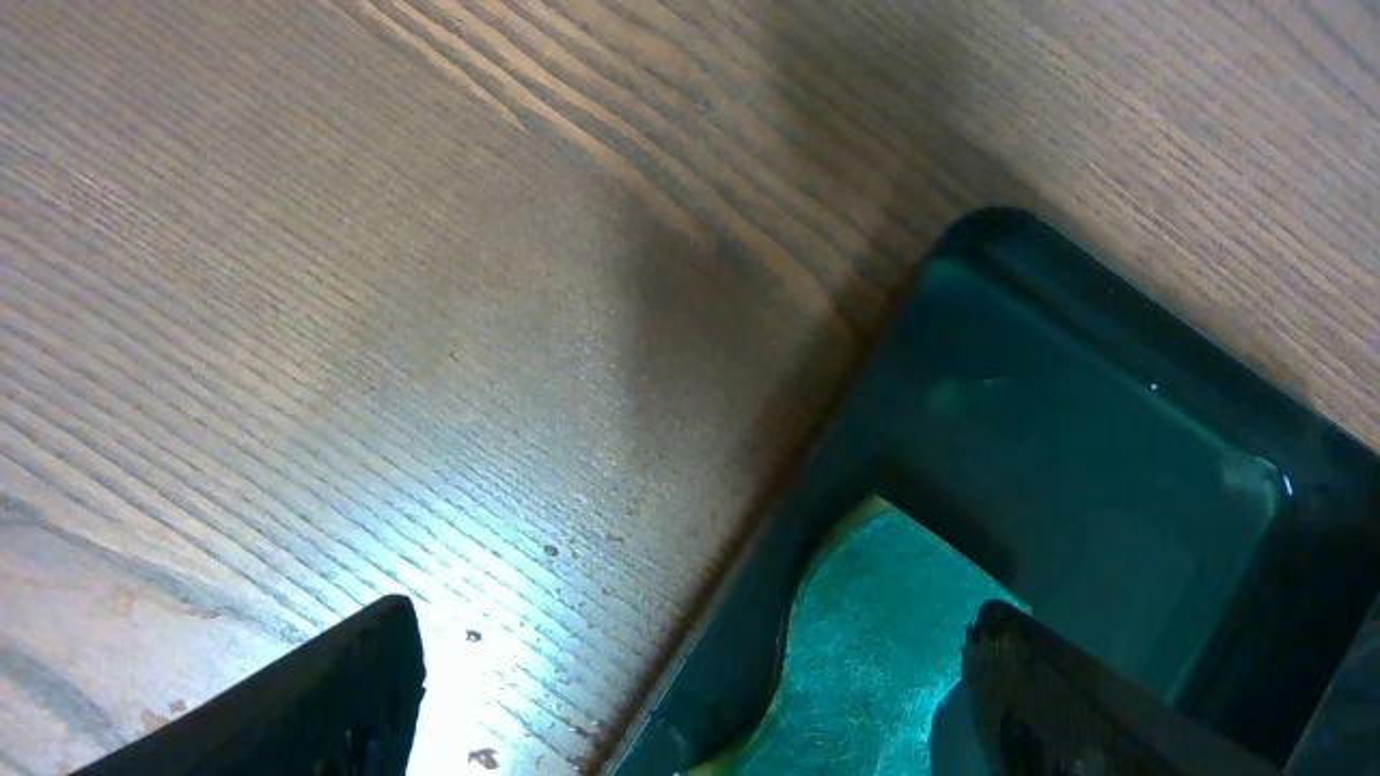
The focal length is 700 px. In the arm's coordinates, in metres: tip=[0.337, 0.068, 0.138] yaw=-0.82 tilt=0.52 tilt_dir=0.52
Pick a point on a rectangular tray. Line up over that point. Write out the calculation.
Rectangular tray: at (1079, 451)
Going straight down, the gripper lands at: (635, 505)
Offset right in the image ≈ 0.164 m
Offset up in the image ≈ 0.019 m
Image right, in the arm's axes = (cos(yaw), sin(yaw)) = (cos(-0.82), sin(-0.82)) = (0.682, -0.731)
Image up, in the arm's axes = (-sin(yaw), cos(yaw)) = (0.731, 0.682)
Move = offset right * image right + offset up * image up = 0.164 * (0.682, -0.731) + 0.019 * (0.731, 0.682) = (0.126, -0.107) m
New position = tip + move = (0.337, 0.068) + (0.126, -0.107) = (0.463, -0.039) m
Length of the move = sqrt(0.126^2 + (-0.107)^2) = 0.165 m
Lined up before moving (within 0.02 m)? 0.165 >= 0.02, so no
